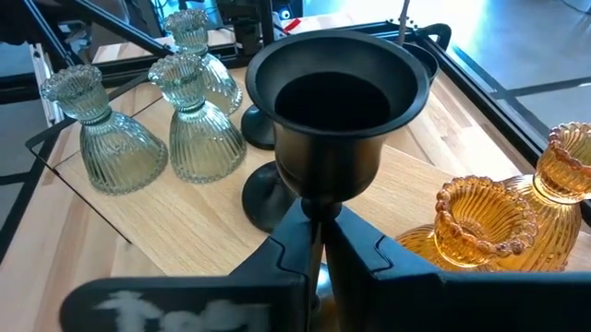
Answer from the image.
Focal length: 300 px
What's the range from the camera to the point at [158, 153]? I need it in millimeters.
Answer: 270
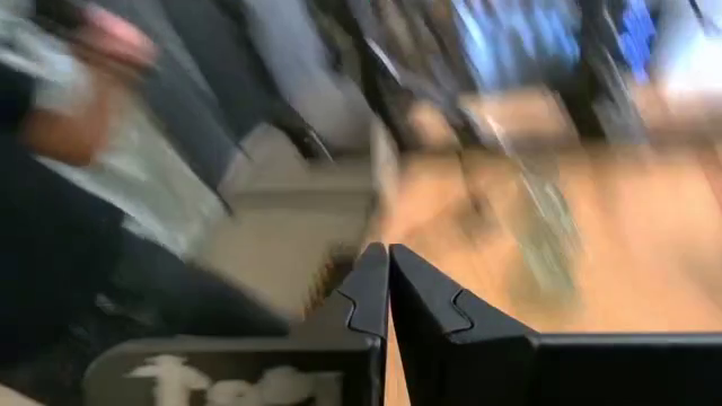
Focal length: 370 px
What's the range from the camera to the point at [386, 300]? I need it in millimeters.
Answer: 73
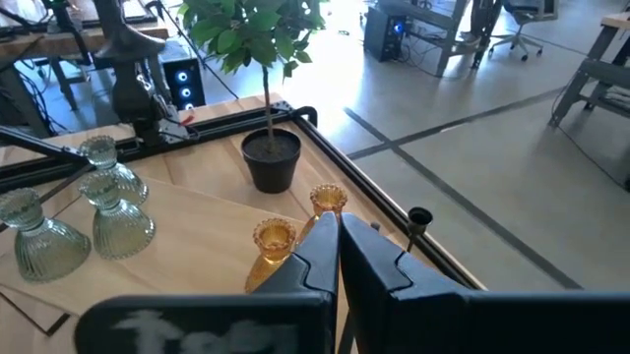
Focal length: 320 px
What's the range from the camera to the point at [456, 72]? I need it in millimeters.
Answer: 3469
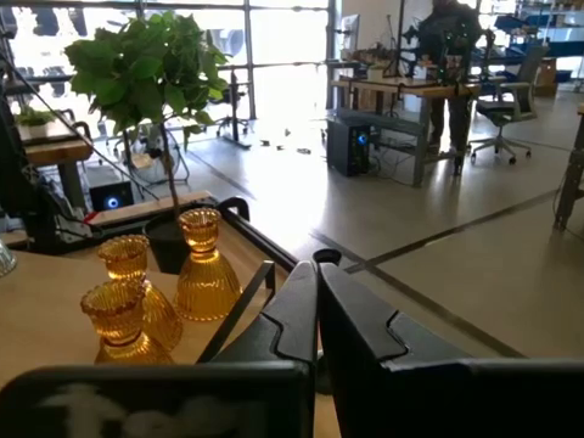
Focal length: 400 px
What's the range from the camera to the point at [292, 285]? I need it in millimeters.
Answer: 90
